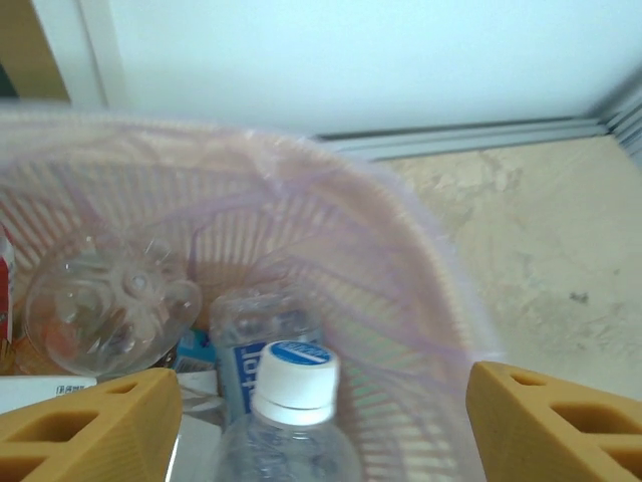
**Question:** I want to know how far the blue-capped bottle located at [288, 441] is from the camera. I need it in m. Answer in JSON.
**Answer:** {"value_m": 0.140}

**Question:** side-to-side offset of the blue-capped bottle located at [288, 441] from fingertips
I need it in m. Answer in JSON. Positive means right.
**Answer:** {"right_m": -0.011}

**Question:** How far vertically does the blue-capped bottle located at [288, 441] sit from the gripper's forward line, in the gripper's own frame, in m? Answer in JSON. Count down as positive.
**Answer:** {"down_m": 0.055}

